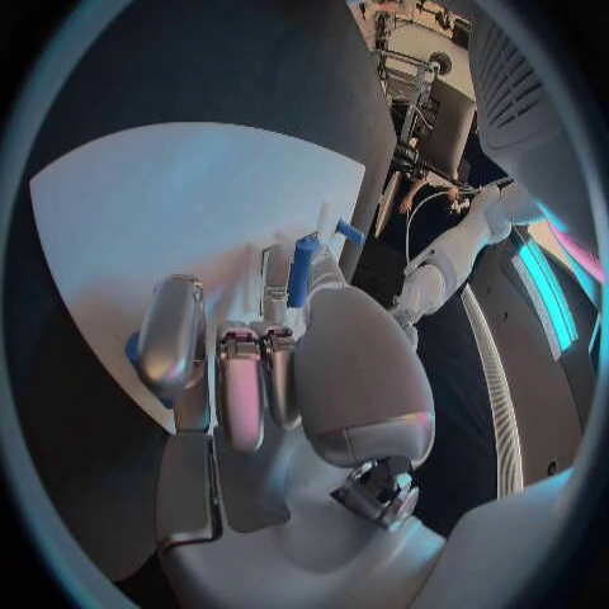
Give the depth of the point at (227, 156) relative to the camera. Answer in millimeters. 77 mm
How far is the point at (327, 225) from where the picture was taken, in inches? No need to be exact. 9 in
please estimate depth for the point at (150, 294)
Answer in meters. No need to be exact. 0.07 m
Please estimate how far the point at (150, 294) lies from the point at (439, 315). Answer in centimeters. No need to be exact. 225 cm
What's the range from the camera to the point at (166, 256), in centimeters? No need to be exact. 7 cm
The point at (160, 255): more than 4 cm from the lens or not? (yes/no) Yes
